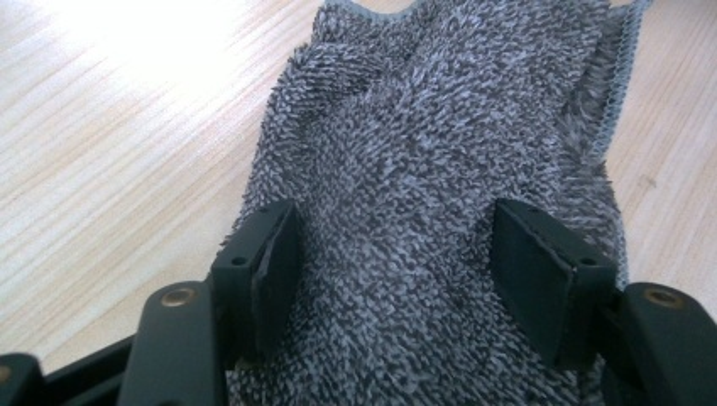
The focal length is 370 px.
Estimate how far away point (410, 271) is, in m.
0.090
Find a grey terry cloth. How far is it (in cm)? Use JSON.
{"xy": [443, 107], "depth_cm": 10.3}
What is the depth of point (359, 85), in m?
0.118
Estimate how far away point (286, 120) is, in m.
0.107
